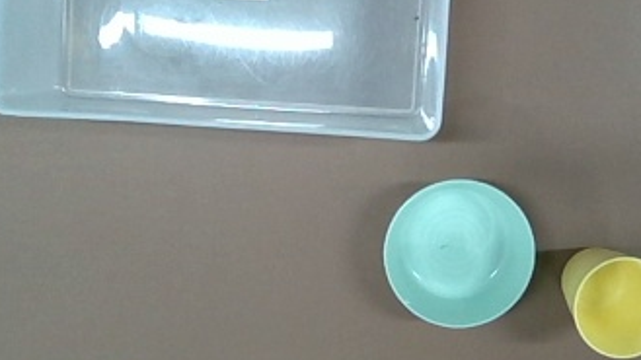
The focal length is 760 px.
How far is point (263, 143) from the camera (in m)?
0.632
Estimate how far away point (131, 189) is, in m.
0.633
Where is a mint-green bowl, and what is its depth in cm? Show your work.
Position in the image: (458, 250)
Endpoints: (392, 220), (525, 286)
Size in pixels = √((525 - 392)² + (286 - 220)²) = 148 px
True size ≈ 12.1 cm
Distance from the camera = focal length · true size / size in pixels = 760 · 12.1 / 148 = 62.1 cm
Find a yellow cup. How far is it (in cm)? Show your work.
Position in the image: (618, 294)
Endpoints: (603, 250), (639, 355)
Size in pixels = √((639 - 603)² + (355 - 250)²) = 111 px
True size ≈ 8.2 cm
Distance from the camera = focal length · true size / size in pixels = 760 · 8.2 / 111 = 56.1 cm
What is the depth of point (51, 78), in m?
0.609
